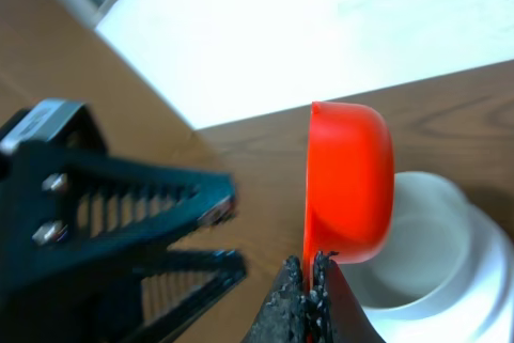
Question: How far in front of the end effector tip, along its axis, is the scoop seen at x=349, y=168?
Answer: 22mm from the fingertips.

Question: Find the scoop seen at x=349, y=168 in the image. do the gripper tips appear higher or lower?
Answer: The gripper tips are lower in the image.

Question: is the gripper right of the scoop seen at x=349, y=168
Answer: no

